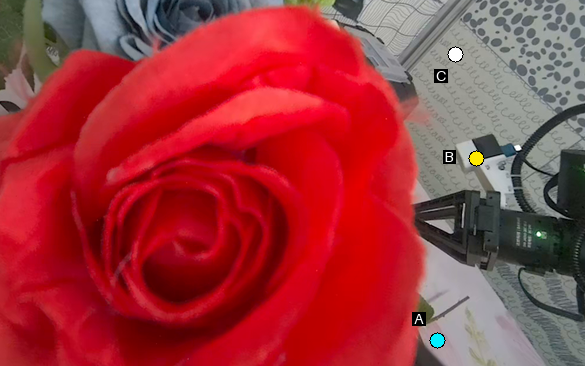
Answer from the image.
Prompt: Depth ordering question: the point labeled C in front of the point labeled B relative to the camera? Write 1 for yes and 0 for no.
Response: 0

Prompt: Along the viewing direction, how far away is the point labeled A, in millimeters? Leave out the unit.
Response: 672

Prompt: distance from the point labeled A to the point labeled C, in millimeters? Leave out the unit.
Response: 565

